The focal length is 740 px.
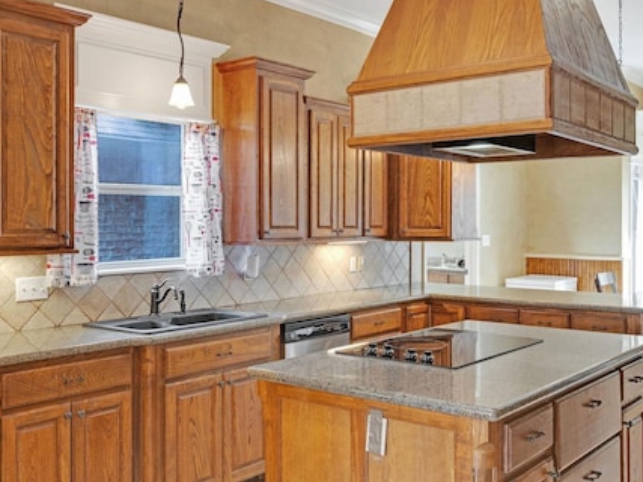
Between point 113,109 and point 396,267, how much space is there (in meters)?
2.80

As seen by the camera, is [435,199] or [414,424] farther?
[435,199]

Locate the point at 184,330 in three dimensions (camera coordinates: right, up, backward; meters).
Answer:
(-0.65, -0.43, -3.60)

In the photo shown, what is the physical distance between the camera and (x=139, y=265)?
4.17 metres

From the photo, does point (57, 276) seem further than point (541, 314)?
No

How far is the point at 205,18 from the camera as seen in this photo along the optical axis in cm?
444

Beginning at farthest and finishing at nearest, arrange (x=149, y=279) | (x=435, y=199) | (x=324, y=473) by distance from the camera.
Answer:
(x=435, y=199) → (x=149, y=279) → (x=324, y=473)

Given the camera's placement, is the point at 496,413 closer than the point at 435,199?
Yes

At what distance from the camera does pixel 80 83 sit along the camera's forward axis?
3789 millimetres

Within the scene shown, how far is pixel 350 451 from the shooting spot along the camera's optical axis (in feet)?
7.81

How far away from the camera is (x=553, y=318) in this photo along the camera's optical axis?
471 centimetres

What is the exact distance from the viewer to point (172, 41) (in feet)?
13.7

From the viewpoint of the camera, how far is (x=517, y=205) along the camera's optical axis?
8.11 m

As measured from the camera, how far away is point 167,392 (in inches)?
139

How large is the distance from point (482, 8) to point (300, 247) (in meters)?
2.93

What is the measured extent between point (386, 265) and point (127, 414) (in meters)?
2.85

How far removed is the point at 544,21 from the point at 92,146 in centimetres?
243

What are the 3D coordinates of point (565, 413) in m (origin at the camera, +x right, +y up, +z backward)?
(0.82, -0.58, -2.46)

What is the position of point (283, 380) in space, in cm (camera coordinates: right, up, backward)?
(-12, -46, -250)

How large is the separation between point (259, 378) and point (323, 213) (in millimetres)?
2360

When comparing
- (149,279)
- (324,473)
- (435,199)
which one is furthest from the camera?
(435,199)

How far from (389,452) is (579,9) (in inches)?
64.0

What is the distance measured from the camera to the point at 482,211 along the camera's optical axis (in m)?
7.42
